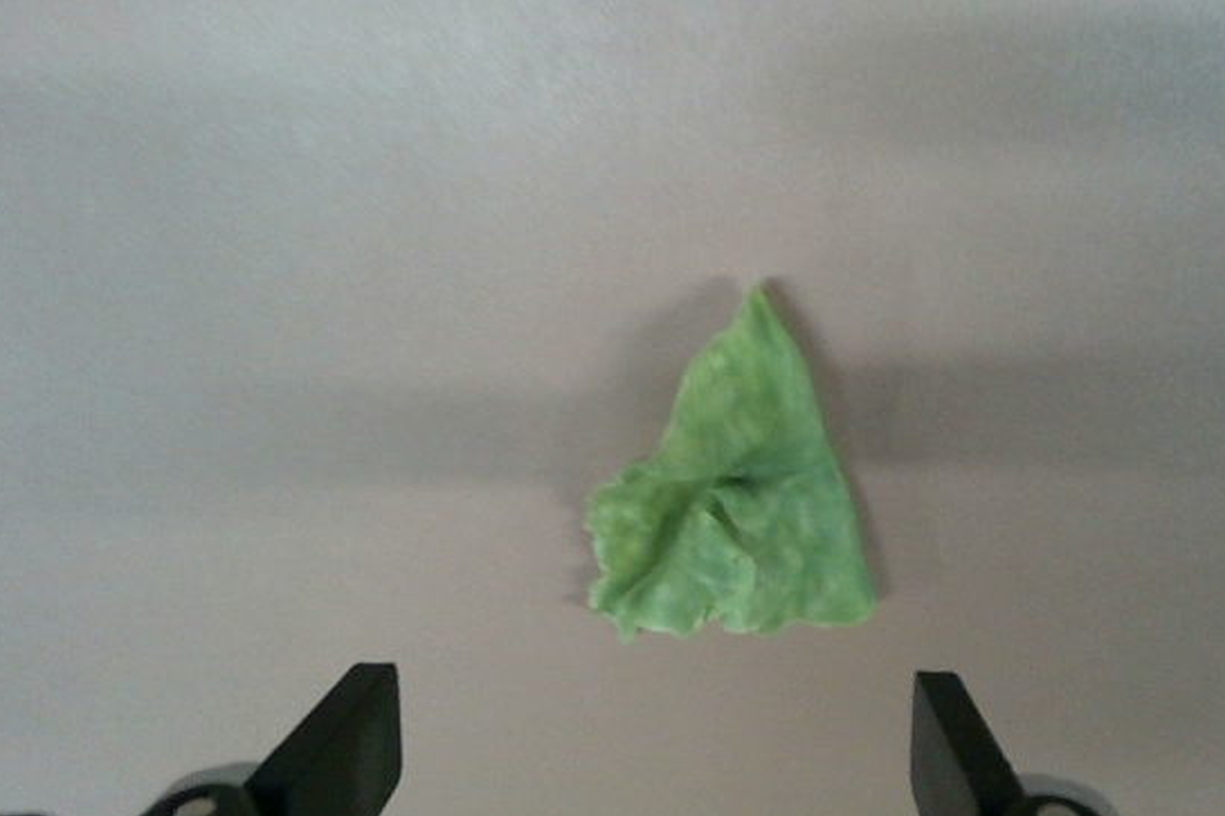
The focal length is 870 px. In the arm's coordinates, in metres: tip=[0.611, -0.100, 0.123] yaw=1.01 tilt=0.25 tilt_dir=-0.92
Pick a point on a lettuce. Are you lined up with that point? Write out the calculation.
Lettuce: pixel (736, 506)
Spot straight below the gripper: (712, 462)
Offset right in the image ≈ 0.008 m
Offset up in the image ≈ -0.014 m
Image right, in the arm's axes = (cos(yaw), sin(yaw)) = (cos(1.01), sin(1.01)) = (0.532, 0.847)
Image up, in the arm's axes = (-sin(yaw), cos(yaw)) = (-0.847, 0.532)
Move = offset right · image right + offset up · image up = 0.008 · (0.532, 0.847) + (-0.014) · (-0.847, 0.532) = (0.016, -0.001) m
Goal = tip + move = (0.611, -0.100) + (0.016, -0.001) = (0.627, -0.101) m
Distance to move = √(0.016² + (-0.001)²) = 0.016 m
Lined up (within 0.02 m)? 0.016 < 0.02, so yes
